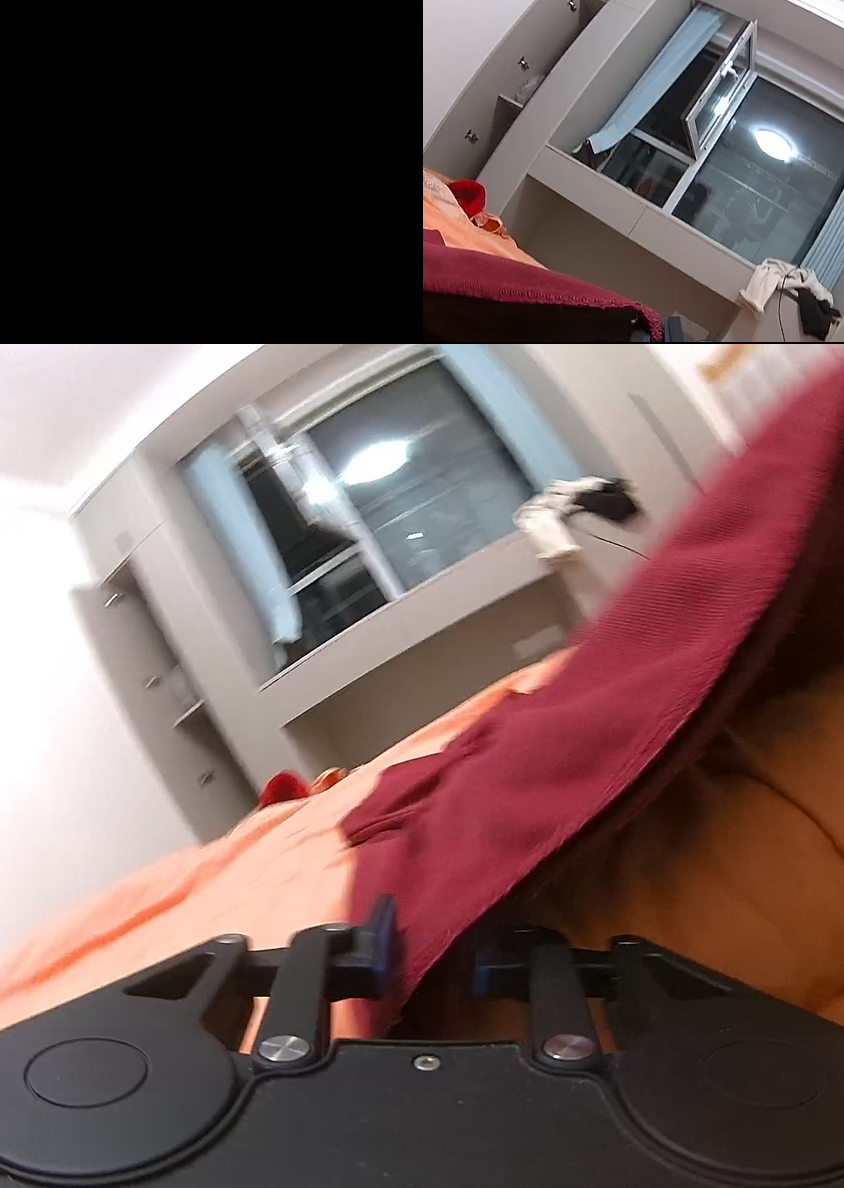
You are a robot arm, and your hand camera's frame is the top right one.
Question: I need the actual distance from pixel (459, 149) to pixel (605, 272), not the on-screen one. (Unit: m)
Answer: It's about 1.199 m.

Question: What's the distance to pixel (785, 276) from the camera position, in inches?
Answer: Pixel (785, 276) sits about 73.7 in away.

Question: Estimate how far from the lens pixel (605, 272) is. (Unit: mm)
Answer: Around 2470 mm.

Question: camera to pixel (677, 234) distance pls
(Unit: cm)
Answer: About 198.8 cm from the camera.

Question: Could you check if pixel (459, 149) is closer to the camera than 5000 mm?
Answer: yes

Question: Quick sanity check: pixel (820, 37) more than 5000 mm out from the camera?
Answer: no

